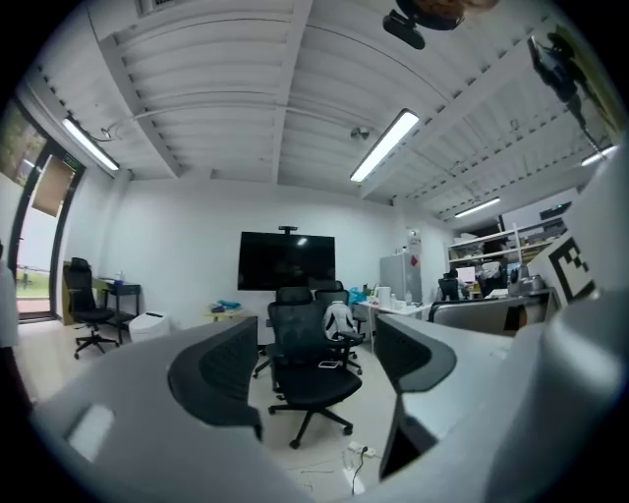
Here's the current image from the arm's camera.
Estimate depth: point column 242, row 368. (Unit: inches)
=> 2.4 inches
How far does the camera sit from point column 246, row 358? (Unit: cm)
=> 6.7 centimeters
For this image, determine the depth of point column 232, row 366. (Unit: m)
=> 0.055 meters
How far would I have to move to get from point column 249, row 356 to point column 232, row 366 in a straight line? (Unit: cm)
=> 1.6 centimeters
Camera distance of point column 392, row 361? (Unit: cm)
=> 6.1 centimeters
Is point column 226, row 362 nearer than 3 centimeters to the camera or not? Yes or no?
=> no
